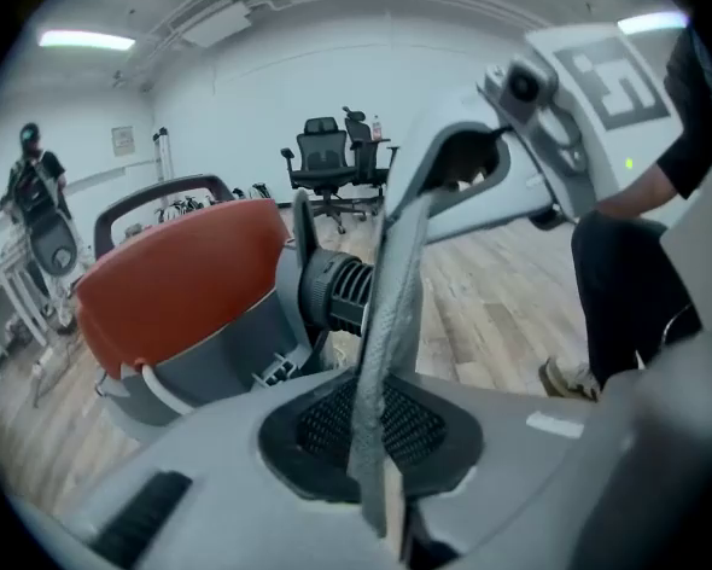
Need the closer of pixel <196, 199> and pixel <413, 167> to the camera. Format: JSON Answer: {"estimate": "pixel <413, 167>"}
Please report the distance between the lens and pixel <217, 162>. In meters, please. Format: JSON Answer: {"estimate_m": 2.14}
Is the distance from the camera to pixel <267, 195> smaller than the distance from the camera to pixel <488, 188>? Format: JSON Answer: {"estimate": false}
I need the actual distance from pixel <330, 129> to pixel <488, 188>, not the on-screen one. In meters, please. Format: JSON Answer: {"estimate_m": 2.16}
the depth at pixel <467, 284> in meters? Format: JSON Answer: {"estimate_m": 0.76}
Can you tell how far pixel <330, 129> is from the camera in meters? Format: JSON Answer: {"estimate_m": 1.54}
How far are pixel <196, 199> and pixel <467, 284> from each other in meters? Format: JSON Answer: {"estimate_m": 4.02}
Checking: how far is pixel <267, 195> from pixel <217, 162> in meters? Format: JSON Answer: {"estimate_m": 1.22}
